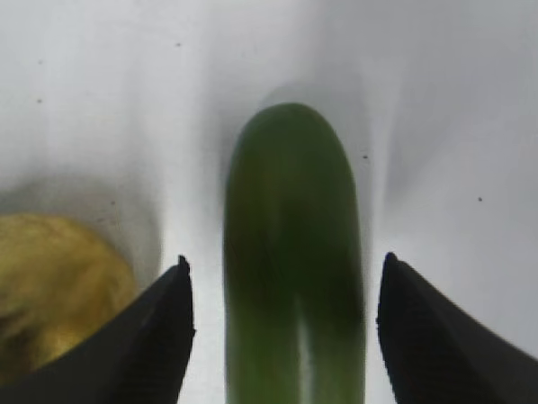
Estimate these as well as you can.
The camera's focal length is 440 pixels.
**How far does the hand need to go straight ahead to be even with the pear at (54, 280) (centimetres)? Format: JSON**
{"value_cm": 0.5}

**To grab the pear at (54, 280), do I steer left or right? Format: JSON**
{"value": "left"}

